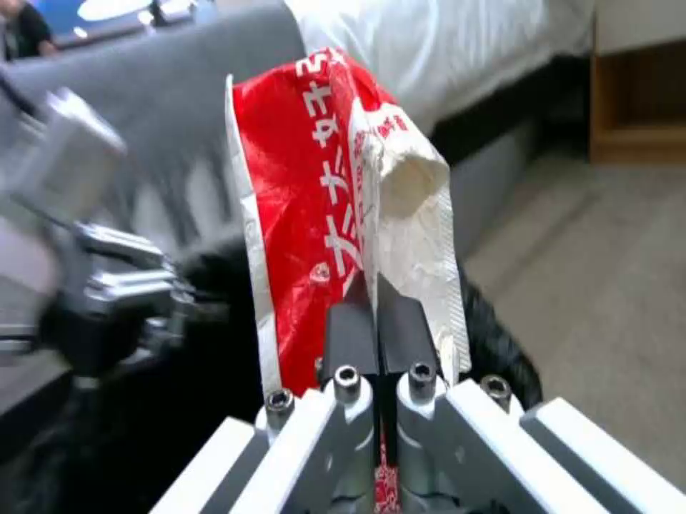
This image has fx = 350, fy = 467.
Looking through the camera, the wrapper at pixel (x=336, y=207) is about 15.2 centimetres away.
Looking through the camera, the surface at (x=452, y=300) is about 13.9 centimetres away.
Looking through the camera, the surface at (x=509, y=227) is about 103.1 centimetres away.
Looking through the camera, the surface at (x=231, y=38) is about 55.2 centimetres away.
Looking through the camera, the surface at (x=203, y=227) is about 52.5 centimetres away.
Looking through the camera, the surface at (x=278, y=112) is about 15.5 centimetres away.
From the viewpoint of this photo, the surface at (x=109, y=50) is 48.7 centimetres away.
